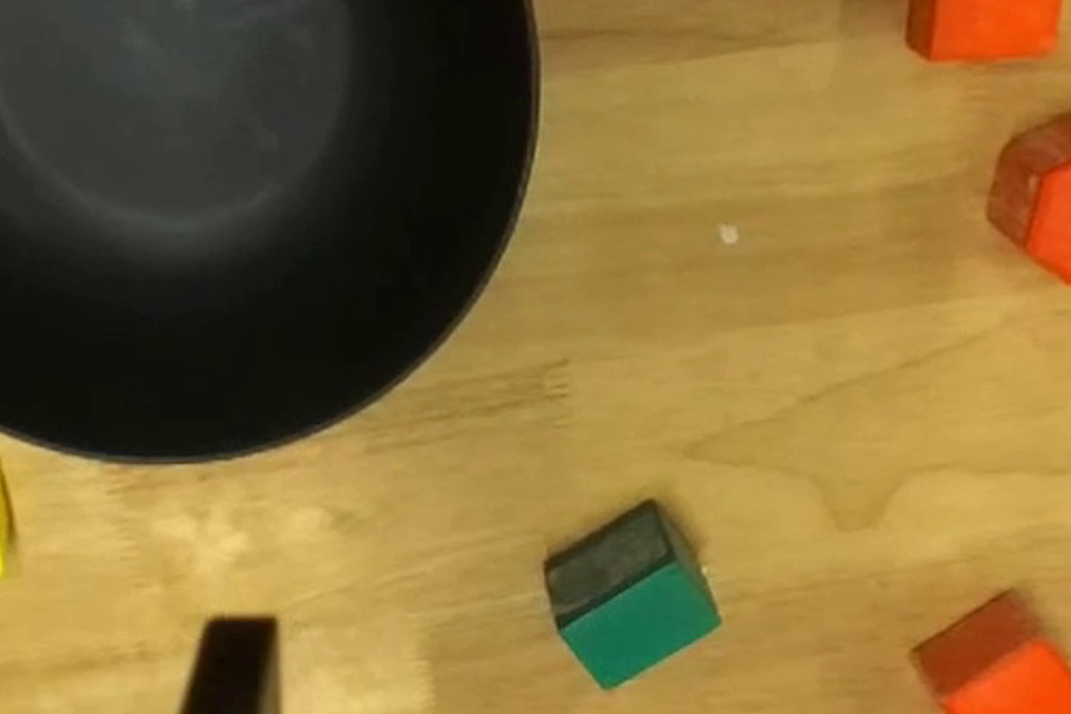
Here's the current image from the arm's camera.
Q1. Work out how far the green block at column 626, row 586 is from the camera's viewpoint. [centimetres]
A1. approximately 43.2 cm

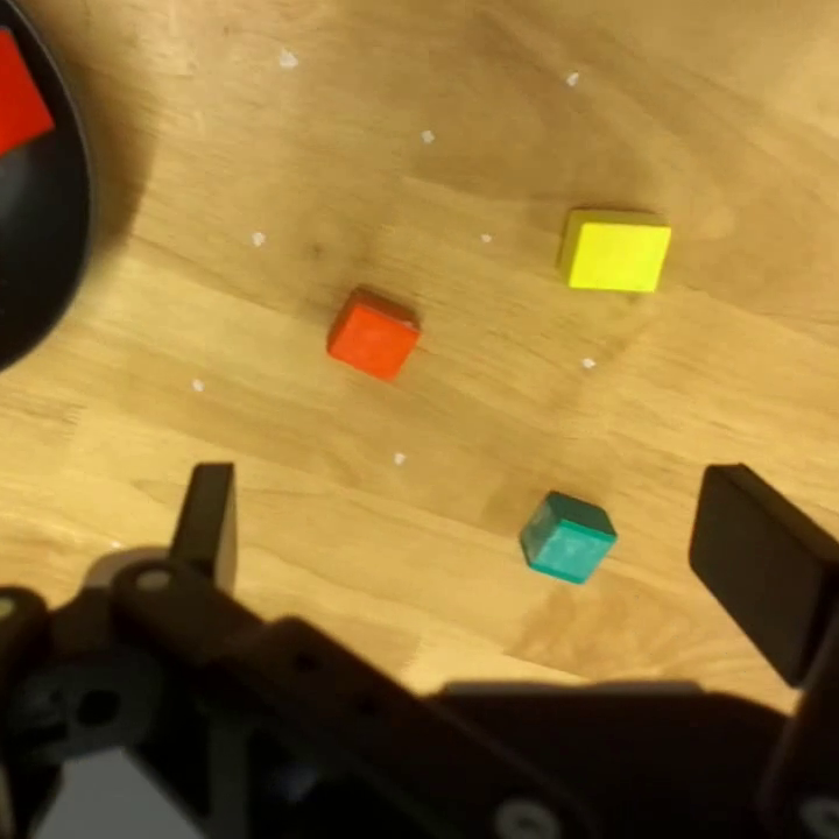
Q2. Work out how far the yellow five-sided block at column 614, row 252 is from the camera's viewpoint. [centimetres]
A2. approximately 34.7 cm

